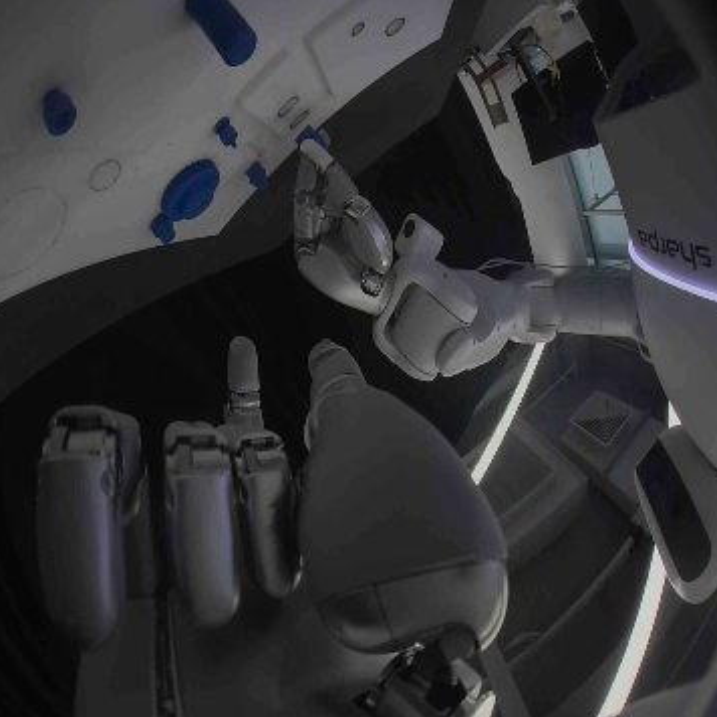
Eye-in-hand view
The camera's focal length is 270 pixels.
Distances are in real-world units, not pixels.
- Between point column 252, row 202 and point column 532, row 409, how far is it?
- 273.2cm
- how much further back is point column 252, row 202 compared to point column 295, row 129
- 11.3cm
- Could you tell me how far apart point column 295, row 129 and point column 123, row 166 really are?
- 19.6cm
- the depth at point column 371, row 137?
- 50.7cm
